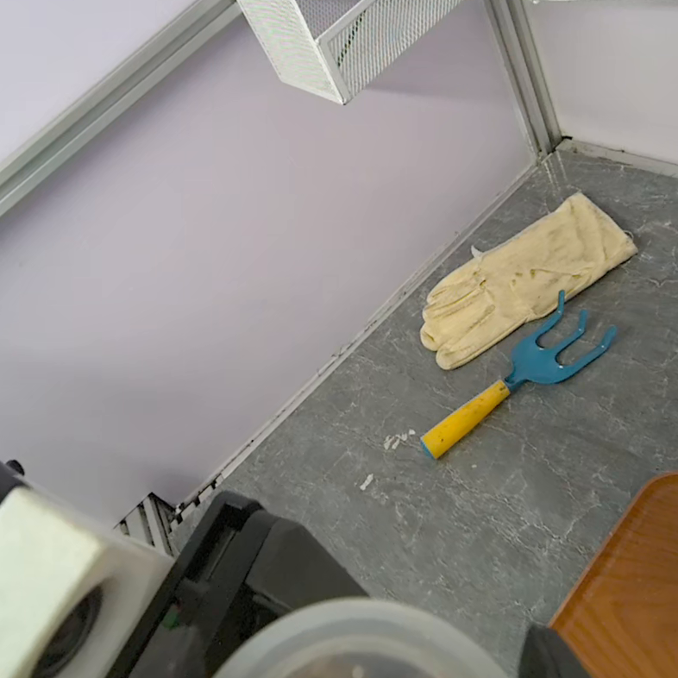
### I need the length of the cream glove located at [571, 247]. Reply in plain English.
At full length, the cream glove located at [571, 247] measures close to 24.4 cm.

